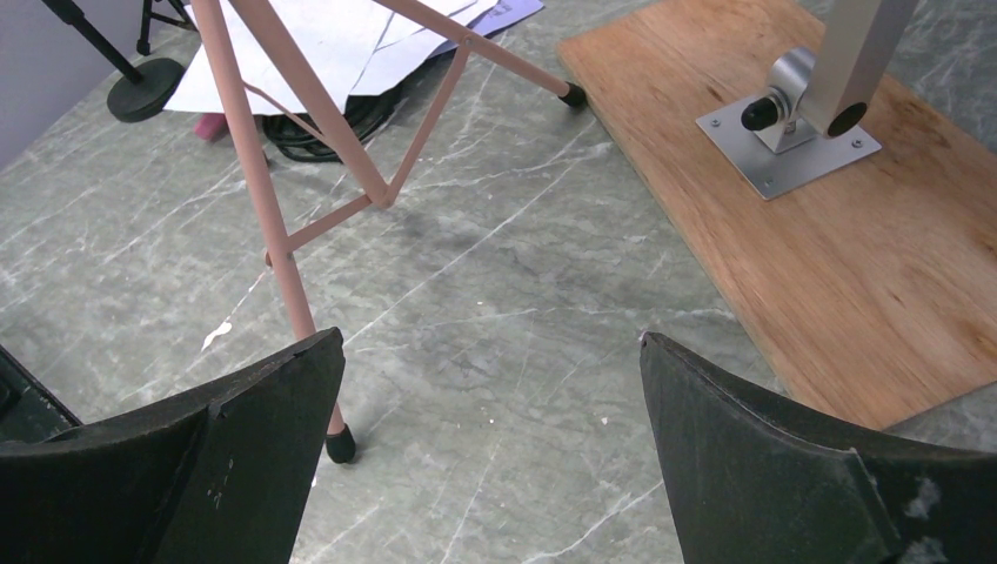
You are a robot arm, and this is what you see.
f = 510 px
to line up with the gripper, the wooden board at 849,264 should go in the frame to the left.
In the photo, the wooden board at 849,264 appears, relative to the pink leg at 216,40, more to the right.
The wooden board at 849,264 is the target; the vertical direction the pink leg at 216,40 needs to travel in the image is down.
